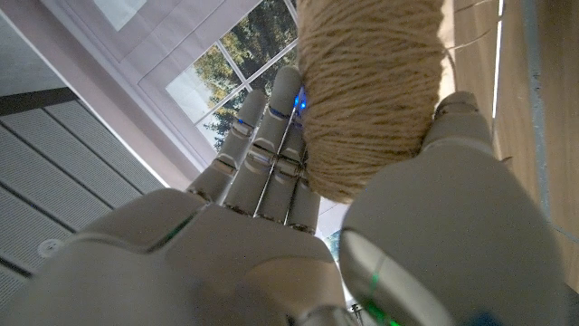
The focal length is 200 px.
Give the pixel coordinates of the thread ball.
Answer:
(371, 91)

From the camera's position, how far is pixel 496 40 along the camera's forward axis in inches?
14.73

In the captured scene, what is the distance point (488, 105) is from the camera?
461 millimetres

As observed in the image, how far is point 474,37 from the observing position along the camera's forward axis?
412 millimetres

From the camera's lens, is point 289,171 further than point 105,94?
No

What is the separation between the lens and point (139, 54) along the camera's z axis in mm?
535

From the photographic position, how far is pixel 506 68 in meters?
0.382

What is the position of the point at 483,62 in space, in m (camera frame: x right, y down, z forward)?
(0.397, -0.206, 0.420)

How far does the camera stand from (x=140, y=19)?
0.504 meters

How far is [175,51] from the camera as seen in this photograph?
0.534 m

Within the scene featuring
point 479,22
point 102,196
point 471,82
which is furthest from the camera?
point 102,196

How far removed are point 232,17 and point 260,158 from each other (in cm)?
54.6

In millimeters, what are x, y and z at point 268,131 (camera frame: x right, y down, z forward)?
(-13, -19, 106)

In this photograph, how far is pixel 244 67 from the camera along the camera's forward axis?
553 millimetres

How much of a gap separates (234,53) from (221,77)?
7.0 cm

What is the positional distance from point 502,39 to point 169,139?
821 mm

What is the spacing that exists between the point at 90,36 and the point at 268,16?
46.3 centimetres

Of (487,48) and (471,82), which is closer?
(487,48)
